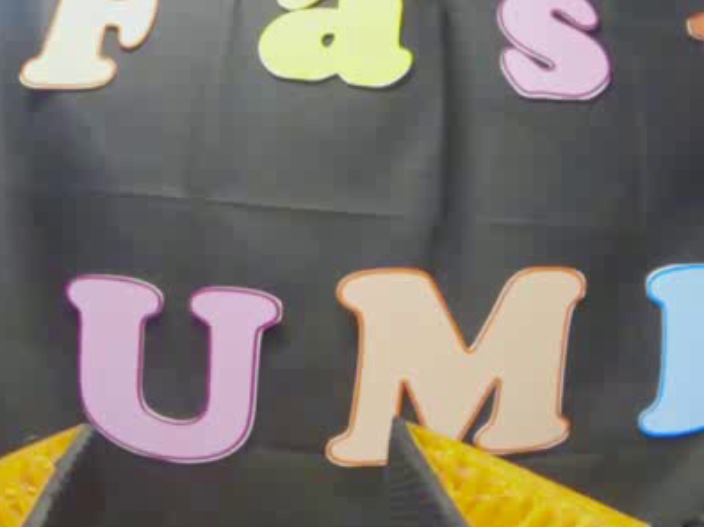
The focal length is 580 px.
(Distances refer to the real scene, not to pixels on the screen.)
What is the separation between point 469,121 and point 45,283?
69.8 cm

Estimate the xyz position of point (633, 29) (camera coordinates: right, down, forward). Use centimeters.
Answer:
(50.5, -43.9, 85.0)

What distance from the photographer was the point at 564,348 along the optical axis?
2.628 feet

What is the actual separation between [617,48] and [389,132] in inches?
17.26

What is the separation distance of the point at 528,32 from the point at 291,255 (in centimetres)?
55.3

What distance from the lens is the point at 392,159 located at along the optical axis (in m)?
0.826

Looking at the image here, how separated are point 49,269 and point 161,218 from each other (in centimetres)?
20.4

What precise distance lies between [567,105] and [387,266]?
0.400 meters

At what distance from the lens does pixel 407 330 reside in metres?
0.798

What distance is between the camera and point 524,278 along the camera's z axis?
2.650 ft

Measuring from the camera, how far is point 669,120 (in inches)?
32.75

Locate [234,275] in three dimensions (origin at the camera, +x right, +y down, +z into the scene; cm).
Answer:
(-16.4, 2.0, 80.7)

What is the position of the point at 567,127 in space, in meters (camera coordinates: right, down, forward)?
(0.336, -0.227, 0.830)

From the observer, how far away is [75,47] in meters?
0.830

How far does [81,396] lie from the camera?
792mm

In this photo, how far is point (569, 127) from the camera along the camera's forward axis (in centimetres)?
83.0

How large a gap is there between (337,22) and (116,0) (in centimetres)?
38.6

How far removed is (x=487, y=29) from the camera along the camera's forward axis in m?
0.843
